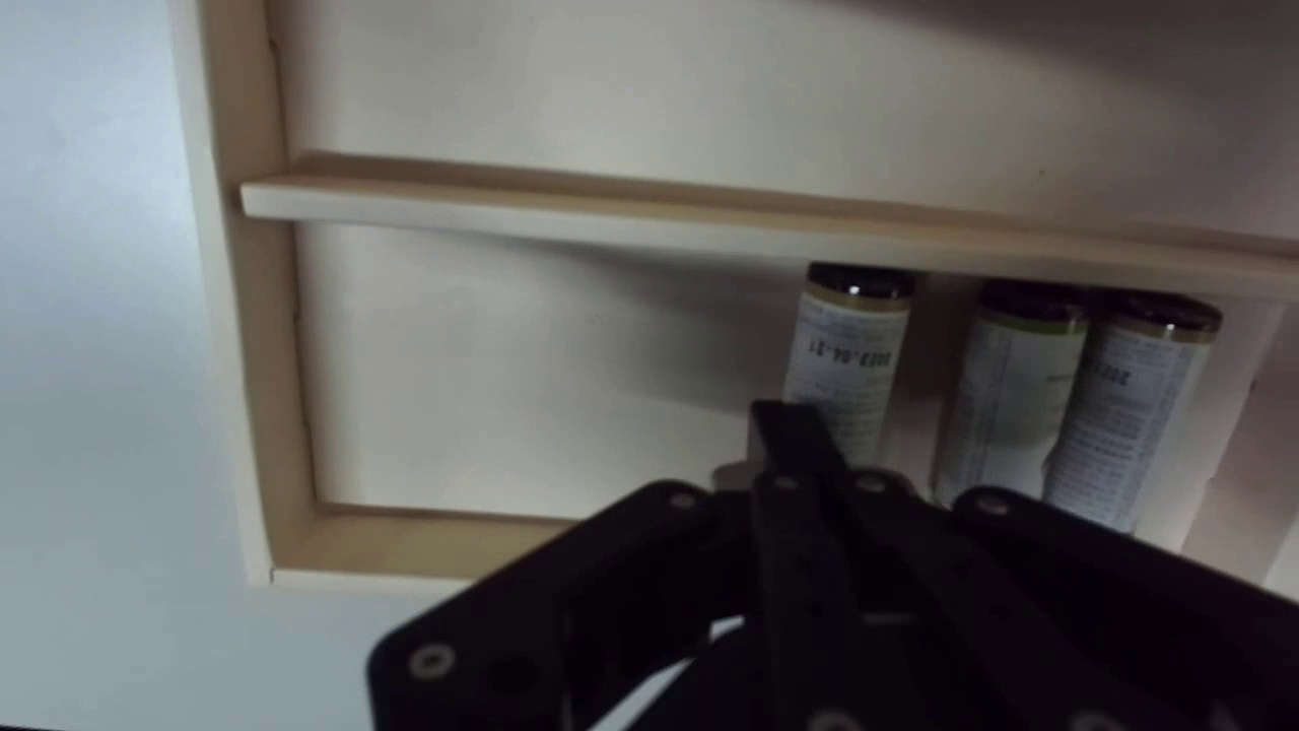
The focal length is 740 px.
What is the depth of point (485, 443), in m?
0.192
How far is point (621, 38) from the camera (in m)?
0.157
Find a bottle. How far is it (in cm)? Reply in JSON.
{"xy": [855, 306], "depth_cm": 15.7}
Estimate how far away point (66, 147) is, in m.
0.160
